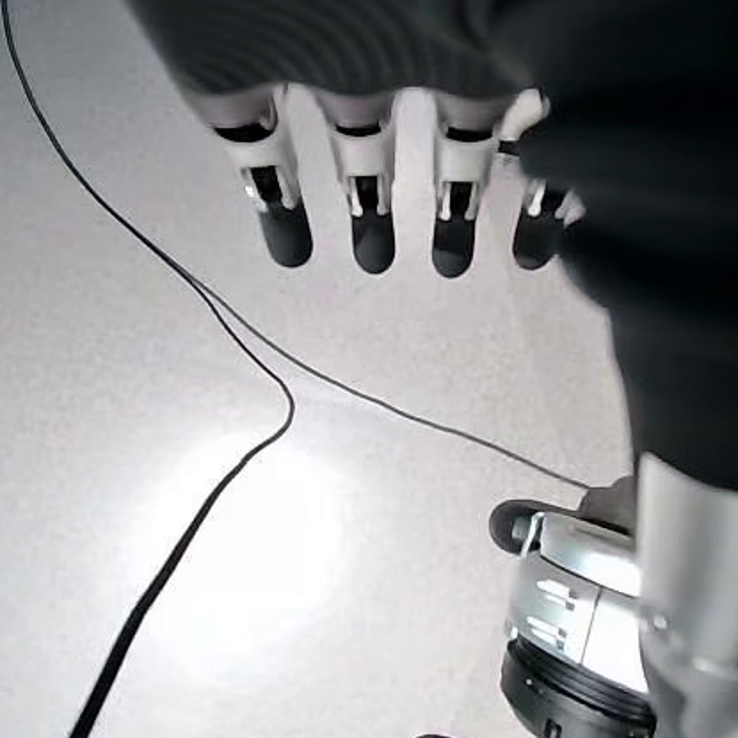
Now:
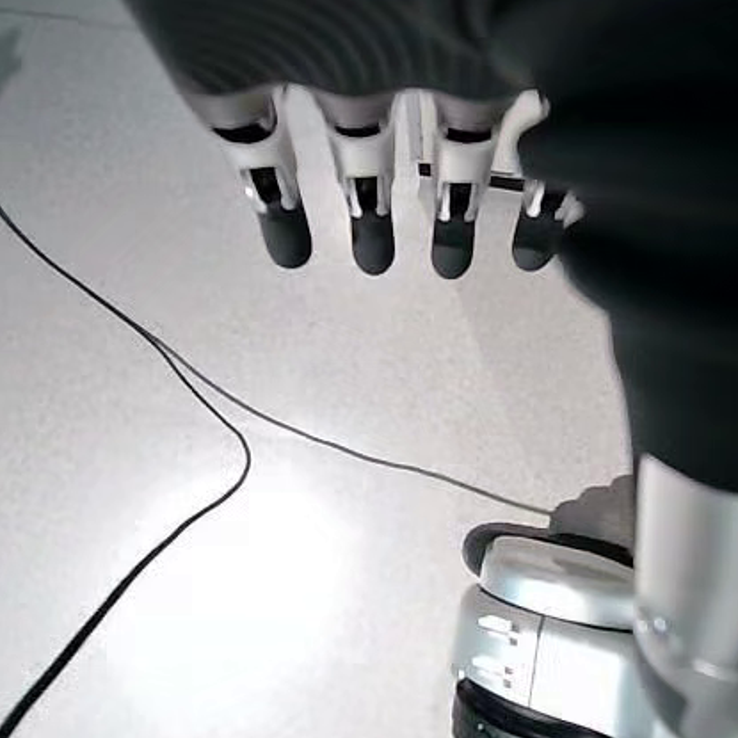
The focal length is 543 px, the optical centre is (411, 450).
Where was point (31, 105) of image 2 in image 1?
[96, 46]
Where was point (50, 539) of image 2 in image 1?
[90, 477]
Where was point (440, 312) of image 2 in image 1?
[487, 288]
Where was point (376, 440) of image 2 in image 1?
[412, 409]
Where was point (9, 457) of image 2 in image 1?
[55, 394]
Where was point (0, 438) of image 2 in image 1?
[48, 374]
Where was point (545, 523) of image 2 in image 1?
[579, 503]
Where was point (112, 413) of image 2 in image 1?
[158, 360]
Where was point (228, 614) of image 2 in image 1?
[256, 564]
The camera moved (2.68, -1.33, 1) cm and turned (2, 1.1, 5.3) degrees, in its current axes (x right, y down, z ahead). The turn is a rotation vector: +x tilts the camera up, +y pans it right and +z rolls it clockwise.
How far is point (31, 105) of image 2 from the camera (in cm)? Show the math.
Same point in image 1: (96, 46)
Lens distortion: too large to triangulate
Estimated depth: about 76.3 cm
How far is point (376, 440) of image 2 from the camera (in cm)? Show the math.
Same point in image 1: (412, 409)
Lens distortion: small
With the camera's turn undone = (412, 409) rotated by (-2, -1.1, -5.3) degrees = (399, 429)
Parallax in x = 399 - 376 = 23 px
Pixels from centre = 399 - 411 = -12 px
Depth = (focal length * move right - pixels from centre * move ahead) / parallax = (543 * 2.68 - (-12) * 1) / 23 = (1455.24 - (-12)) / 23 = 1467.24 / 23 = 63.8 cm
